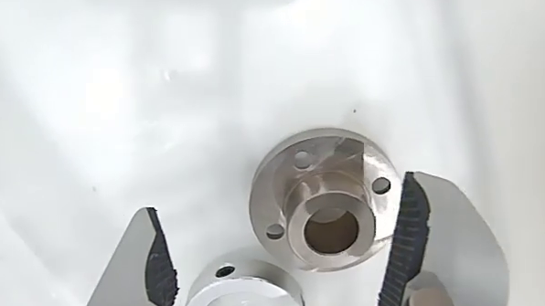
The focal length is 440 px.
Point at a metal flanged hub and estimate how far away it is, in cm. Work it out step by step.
Location: (324, 200)
Endpoints: (310, 269), (339, 130)
Apparent size = √((339 - 310)² + (269 - 130)²) = 142 px
Real size ≈ 4.9 cm
Depth = focal length · real size / apparent size = 440 · 4.9 / 142 = 15.2 cm
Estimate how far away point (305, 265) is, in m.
0.167
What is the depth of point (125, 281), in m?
0.097
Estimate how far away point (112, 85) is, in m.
0.144
